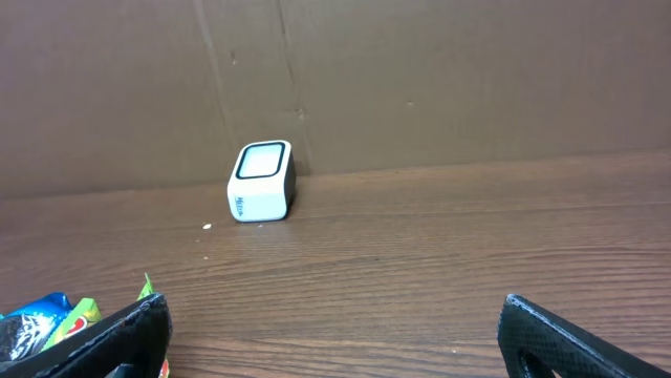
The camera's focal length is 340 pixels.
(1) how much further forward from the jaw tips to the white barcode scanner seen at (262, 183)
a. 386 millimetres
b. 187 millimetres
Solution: a.
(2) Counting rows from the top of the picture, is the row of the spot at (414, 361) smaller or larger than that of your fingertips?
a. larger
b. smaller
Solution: a.
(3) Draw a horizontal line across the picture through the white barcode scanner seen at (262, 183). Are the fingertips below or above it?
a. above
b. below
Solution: b.
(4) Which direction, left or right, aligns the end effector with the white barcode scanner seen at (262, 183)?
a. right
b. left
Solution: b.
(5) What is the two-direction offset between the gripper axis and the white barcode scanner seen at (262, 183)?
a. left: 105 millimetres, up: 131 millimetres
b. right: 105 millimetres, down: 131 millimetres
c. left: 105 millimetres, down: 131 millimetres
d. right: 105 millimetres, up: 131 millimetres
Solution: c.
